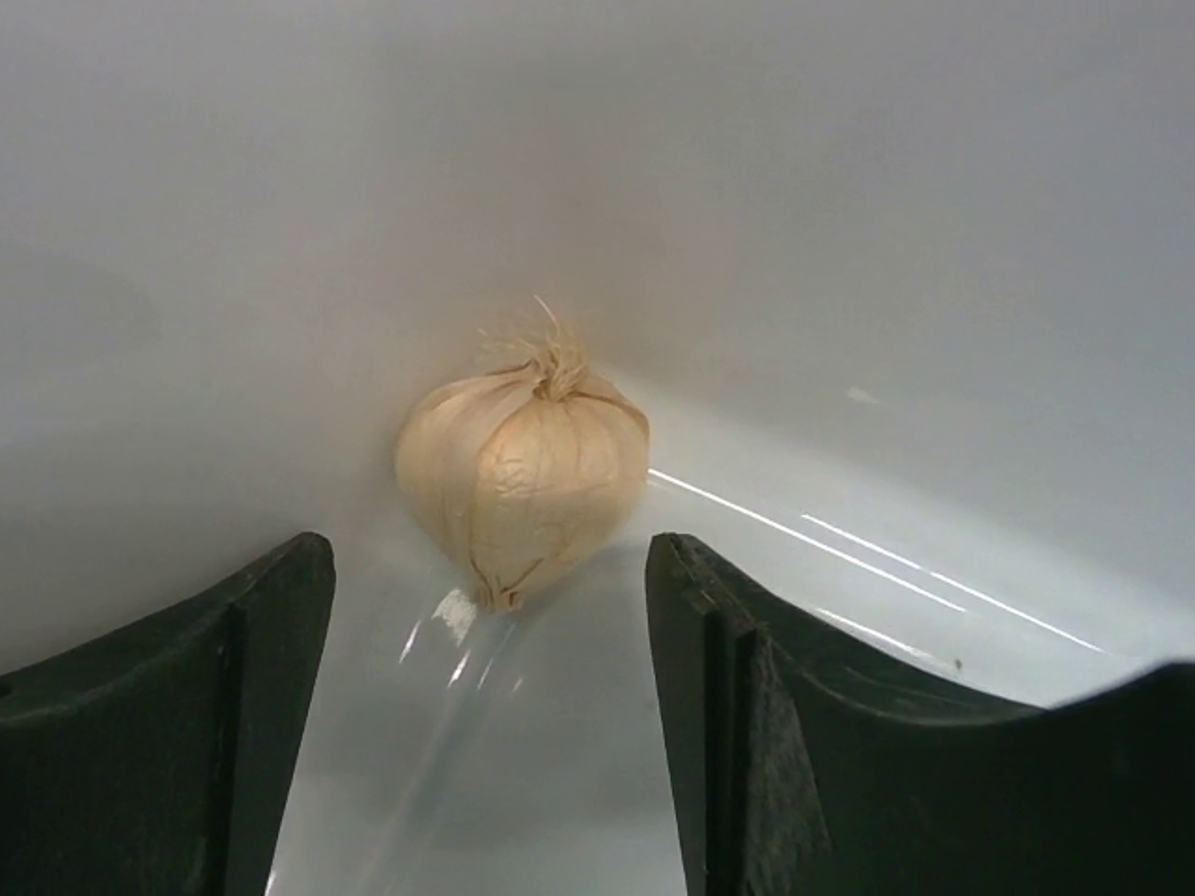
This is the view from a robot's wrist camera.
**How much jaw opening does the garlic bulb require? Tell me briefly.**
4.7 cm wide.

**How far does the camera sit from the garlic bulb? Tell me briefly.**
About 14.7 cm from the camera.

